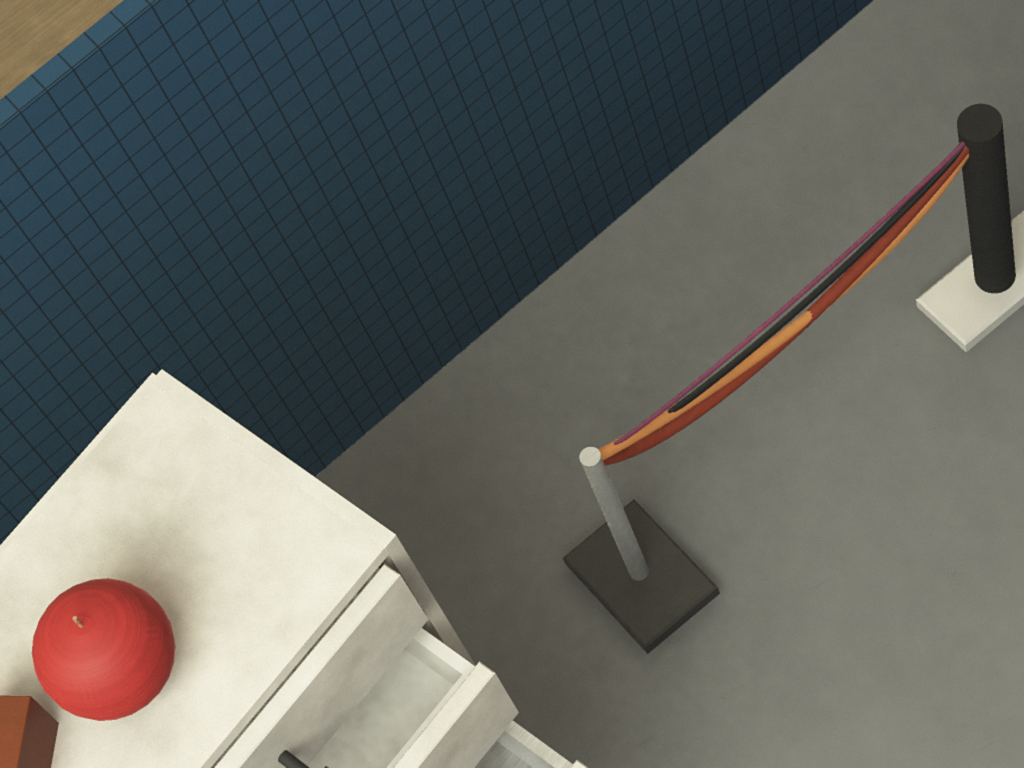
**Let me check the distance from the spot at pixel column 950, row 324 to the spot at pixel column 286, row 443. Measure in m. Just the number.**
0.71

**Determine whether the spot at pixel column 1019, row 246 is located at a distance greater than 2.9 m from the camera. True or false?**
false

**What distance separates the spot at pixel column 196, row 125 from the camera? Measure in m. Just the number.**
2.03

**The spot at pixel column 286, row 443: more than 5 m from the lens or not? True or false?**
false

